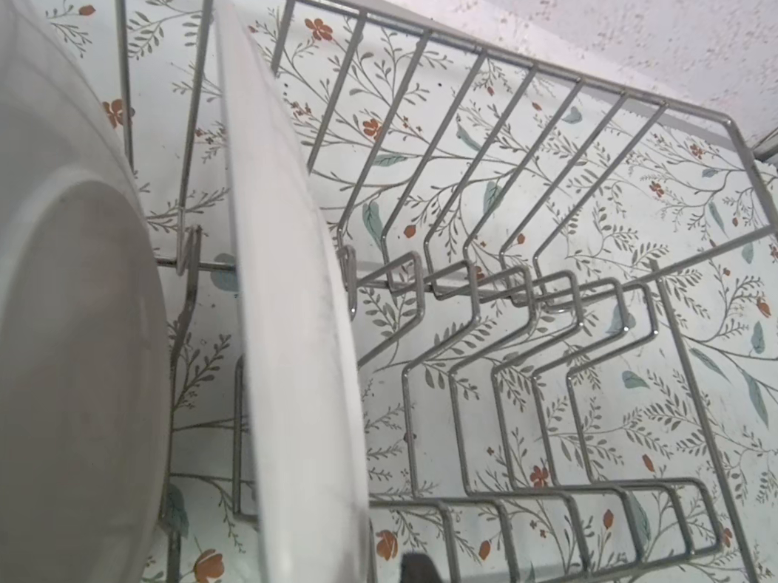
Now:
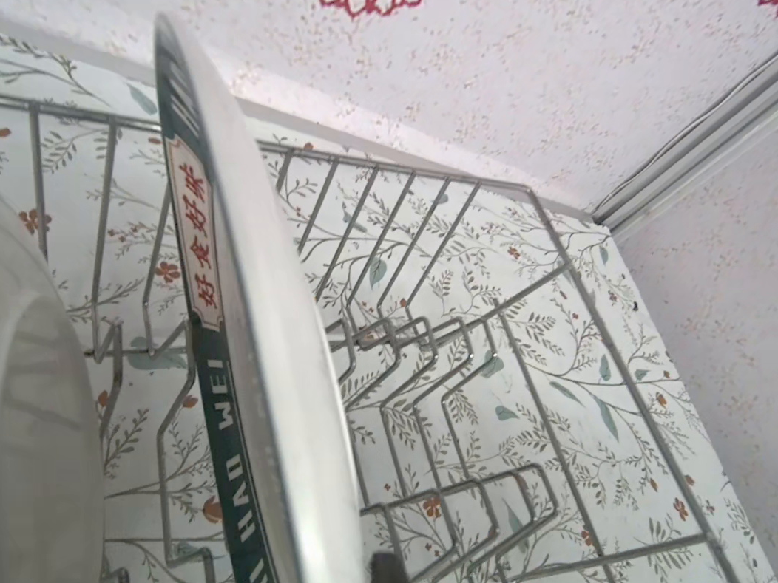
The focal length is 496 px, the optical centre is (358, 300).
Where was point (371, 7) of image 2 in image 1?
out of view
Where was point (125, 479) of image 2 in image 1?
[203, 410]
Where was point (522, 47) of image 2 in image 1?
out of view
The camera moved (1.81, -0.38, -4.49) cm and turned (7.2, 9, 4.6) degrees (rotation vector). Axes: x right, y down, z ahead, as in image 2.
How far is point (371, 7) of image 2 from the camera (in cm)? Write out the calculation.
Match in image 1: out of view, so can't triangulate
Estimated depth ≈ 41.4 cm
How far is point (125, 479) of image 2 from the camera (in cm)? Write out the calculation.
Match in image 1: (203, 410)
Lens distortion: small, but non-square pixels can throw off triangulation
Estimated depth ≈ 23.8 cm
